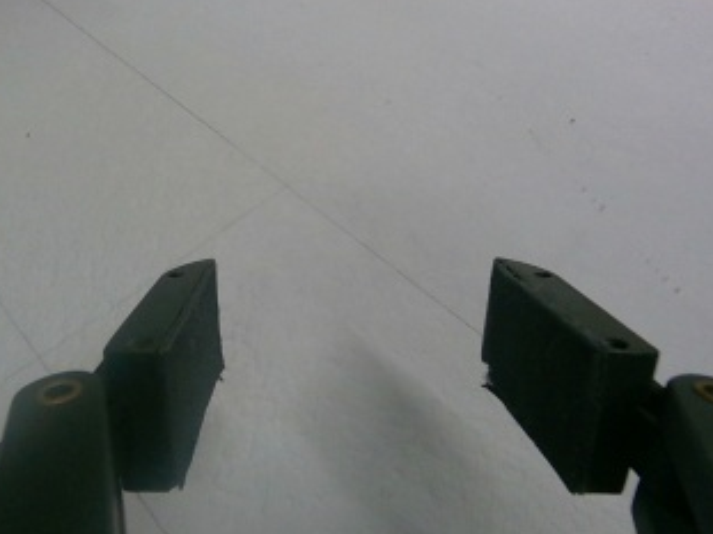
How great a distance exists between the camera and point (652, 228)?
0.584 feet

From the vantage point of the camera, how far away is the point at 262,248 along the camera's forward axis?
0.157 meters

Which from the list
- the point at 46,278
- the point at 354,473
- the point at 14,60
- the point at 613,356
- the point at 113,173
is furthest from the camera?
the point at 14,60

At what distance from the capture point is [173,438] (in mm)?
68

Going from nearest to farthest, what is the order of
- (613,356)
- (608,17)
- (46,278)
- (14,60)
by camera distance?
(613,356)
(46,278)
(14,60)
(608,17)

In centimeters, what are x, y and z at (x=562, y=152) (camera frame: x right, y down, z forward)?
(7.7, -4.3, 19.6)

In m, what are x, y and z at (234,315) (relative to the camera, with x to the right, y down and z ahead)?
(-0.036, 0.014, 0.143)

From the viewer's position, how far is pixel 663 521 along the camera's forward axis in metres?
0.065

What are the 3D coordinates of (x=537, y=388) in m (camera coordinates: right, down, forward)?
(0.030, 0.020, 0.087)

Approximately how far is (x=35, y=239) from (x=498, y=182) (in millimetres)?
158

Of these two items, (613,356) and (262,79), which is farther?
(262,79)

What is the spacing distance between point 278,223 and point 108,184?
6.2 centimetres

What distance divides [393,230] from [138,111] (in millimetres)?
111

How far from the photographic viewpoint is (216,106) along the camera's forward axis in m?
0.193

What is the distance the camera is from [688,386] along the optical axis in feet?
0.229

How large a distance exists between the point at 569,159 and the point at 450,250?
6.7 cm

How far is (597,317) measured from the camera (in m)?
0.081

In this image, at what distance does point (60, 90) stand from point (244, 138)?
8.2cm

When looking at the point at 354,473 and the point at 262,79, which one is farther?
the point at 262,79

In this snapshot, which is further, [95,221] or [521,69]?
[521,69]

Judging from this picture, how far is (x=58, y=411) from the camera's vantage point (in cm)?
5.9

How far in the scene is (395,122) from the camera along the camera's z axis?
0.646 ft

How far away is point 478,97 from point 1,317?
190 millimetres
